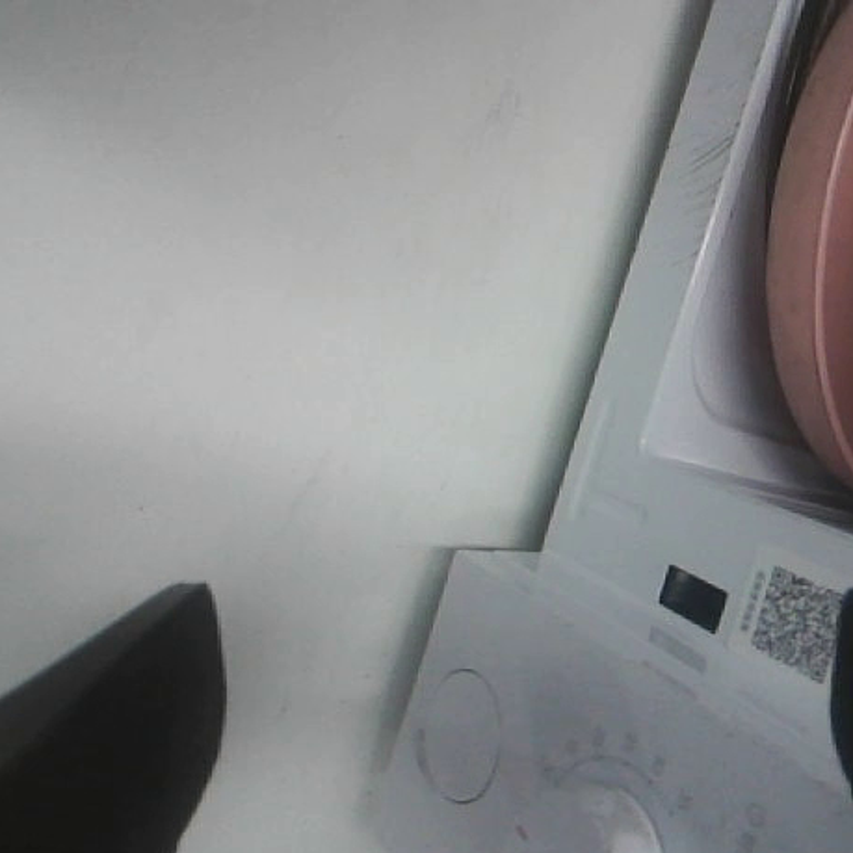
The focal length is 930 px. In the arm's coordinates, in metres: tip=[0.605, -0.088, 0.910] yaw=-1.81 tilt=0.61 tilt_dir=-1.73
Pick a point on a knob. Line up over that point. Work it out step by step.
Knob: pixel (608, 840)
Going straight down, the gripper lands at: (186, 382)
Gap right in the picture: about 0.054 m
Gap up in the picture: about -0.092 m
Picture right, in the arm's axes = (cos(yaw), sin(yaw)) = (cos(-1.81), sin(-1.81)) = (-0.237, -0.972)
Picture up, in the arm's axes = (-sin(yaw), cos(yaw)) = (0.972, -0.237)
Move = gap right * picture right + gap up * picture up = 0.054 * (-0.237, -0.972) + (-0.092) * (0.972, -0.237) = (-0.102, -0.031) m
New position = tip + move = (0.605, -0.088) + (-0.102, -0.031) = (0.503, -0.119) m
Length of the move = sqrt((-0.102)^2 + (-0.031)^2) = 0.107 m
Lined up already (within 0.02 m)? 0.107 >= 0.02, so no
